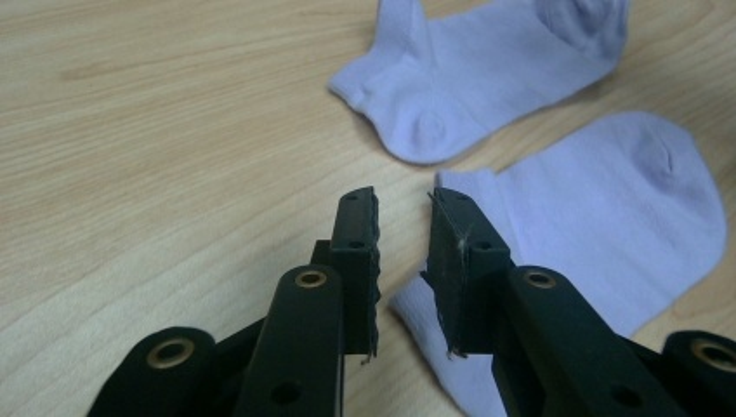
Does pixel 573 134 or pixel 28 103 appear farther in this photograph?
pixel 573 134

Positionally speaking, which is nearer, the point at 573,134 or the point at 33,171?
the point at 33,171

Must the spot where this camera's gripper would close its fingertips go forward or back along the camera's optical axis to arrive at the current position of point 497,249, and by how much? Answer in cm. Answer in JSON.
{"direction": "back", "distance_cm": 4.1}

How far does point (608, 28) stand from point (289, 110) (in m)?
0.194

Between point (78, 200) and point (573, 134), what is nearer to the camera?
point (78, 200)

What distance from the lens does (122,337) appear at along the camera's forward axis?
0.379ft

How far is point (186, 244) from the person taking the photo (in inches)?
5.25

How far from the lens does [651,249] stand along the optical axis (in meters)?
0.162

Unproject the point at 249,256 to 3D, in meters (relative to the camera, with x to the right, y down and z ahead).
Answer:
(-0.043, 0.017, 0.135)

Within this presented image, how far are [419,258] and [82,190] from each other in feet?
0.418

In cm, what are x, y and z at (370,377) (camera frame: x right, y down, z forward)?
(0.1, 5.4, 12.1)

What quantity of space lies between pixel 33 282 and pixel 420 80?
173mm

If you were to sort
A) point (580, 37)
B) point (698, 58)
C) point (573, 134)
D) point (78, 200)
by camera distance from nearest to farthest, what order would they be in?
point (78, 200), point (573, 134), point (580, 37), point (698, 58)

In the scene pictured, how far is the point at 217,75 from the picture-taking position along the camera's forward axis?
17.6 cm

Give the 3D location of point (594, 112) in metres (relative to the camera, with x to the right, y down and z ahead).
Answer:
(0.125, -0.053, 0.207)

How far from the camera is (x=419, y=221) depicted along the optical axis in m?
0.153

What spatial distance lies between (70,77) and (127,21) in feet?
0.141

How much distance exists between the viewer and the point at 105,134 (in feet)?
0.493

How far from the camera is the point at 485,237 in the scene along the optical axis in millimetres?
77

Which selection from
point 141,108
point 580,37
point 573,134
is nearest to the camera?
point 141,108

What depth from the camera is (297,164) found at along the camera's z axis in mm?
158

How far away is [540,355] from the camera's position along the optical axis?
0.055 m

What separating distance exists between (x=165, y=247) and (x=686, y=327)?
0.201m

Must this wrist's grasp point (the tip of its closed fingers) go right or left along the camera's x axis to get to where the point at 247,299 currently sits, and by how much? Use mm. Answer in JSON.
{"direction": "left", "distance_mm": 50}

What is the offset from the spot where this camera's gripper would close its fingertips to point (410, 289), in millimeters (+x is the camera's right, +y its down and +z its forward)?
(5, 20, 16)

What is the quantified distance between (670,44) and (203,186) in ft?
1.022

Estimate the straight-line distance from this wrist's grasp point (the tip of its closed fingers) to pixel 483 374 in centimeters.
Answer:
5.5
